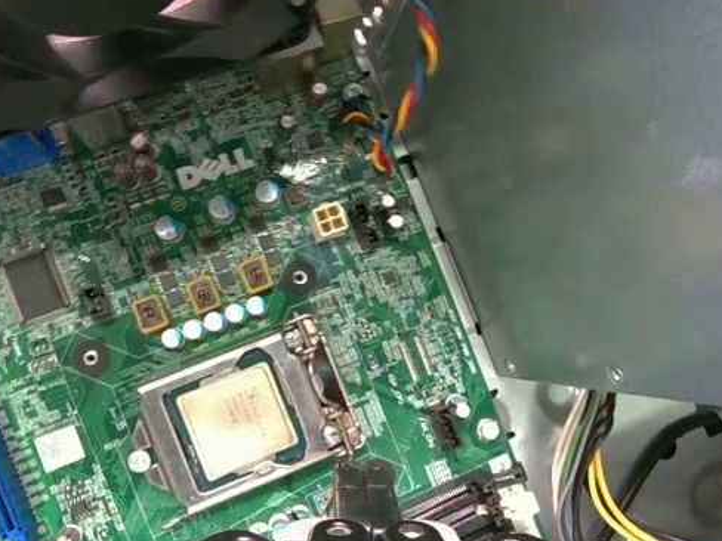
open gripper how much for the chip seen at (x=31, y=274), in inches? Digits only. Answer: 0.7
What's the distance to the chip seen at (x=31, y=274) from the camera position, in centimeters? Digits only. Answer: 19.3
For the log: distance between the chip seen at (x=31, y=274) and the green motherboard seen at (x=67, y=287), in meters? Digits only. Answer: 0.012
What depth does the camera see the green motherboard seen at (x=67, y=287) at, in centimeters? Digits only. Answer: 19.5
